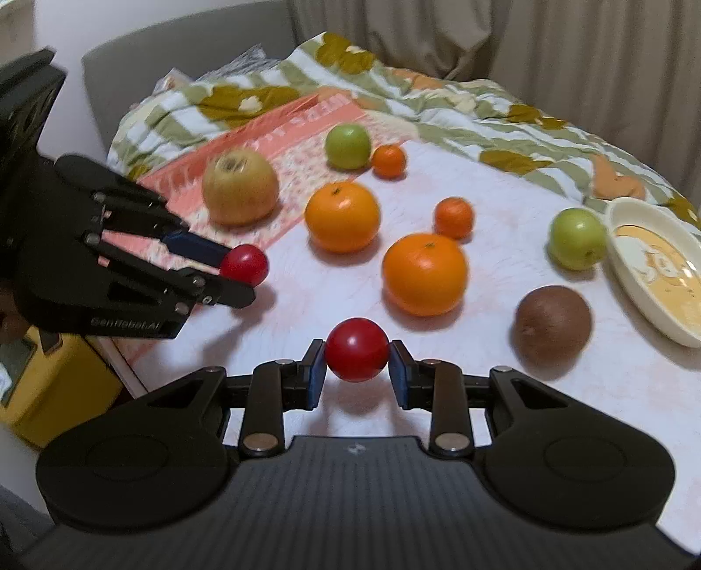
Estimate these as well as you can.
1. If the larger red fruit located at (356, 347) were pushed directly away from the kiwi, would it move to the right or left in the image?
Left.
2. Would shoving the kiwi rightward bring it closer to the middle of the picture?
No.
